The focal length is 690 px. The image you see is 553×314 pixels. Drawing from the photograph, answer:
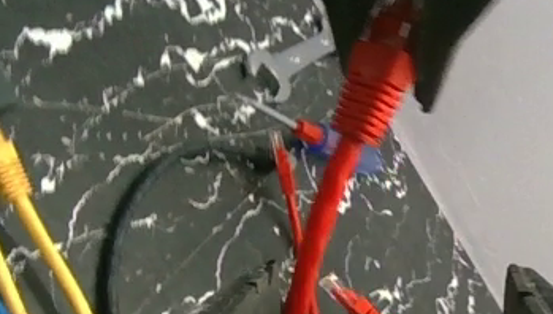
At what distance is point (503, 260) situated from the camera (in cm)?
72.6

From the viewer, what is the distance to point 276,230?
45.0 cm

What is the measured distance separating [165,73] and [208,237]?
0.105 meters

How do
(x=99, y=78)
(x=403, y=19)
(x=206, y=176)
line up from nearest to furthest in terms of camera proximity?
1. (x=403, y=19)
2. (x=99, y=78)
3. (x=206, y=176)

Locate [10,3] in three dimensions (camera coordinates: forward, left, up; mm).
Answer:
(362, 122, 71)

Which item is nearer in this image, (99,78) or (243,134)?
(99,78)

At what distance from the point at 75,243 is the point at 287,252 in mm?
160

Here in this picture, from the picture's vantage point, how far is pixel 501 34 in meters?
0.652

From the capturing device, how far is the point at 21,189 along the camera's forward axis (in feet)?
0.965

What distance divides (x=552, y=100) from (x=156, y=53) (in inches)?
15.96

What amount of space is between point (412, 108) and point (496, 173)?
112mm

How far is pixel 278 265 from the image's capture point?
434mm

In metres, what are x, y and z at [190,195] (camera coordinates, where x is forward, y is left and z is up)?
(0.400, 0.045, -0.022)

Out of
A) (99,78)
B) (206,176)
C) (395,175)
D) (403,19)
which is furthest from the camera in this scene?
(395,175)

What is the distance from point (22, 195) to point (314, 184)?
0.850 feet

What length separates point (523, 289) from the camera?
0.115m

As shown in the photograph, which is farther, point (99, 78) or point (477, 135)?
point (477, 135)

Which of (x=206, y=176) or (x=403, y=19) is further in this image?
(x=206, y=176)

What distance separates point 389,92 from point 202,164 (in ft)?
0.919

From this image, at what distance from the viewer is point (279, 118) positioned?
49.4 cm

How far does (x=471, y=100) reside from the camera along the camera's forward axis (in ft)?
2.241

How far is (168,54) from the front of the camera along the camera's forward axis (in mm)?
445

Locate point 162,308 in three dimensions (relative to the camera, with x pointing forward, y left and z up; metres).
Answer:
(0.343, 0.053, -0.073)
